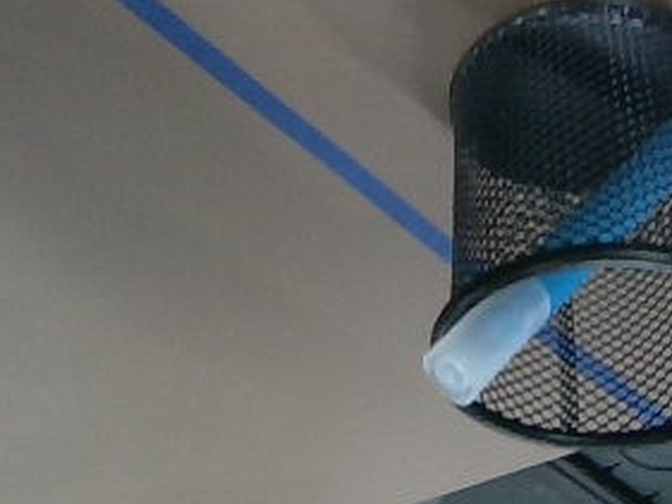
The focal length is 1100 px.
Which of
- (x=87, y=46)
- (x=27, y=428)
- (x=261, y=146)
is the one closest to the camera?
(x=87, y=46)

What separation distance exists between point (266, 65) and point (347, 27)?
0.103 feet

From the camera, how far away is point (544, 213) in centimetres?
29.1

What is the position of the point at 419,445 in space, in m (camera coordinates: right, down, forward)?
(0.040, 0.093, 0.540)

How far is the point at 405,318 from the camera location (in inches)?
17.96

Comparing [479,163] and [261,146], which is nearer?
[479,163]

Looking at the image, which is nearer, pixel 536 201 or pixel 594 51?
pixel 536 201

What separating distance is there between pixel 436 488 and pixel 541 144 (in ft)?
0.998

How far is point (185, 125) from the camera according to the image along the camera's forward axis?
37.6cm

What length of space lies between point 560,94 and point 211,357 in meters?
0.232

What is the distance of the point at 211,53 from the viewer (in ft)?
1.143

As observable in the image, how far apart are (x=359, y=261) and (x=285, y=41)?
0.113m

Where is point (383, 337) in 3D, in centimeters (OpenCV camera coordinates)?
(2.0, 3.6, 46.9)

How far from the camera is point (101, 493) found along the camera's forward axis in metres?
0.608

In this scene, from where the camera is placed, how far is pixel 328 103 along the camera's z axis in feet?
1.190

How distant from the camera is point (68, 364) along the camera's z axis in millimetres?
506

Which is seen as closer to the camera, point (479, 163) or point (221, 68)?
point (479, 163)

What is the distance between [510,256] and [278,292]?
180 millimetres

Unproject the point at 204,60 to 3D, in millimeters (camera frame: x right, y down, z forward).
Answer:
(-42, -62, 352)

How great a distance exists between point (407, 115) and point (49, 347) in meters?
0.220

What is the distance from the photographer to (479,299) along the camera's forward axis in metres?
0.278

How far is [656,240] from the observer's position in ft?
0.913

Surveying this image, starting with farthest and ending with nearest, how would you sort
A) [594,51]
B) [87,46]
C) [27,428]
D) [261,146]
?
[27,428] → [261,146] → [87,46] → [594,51]
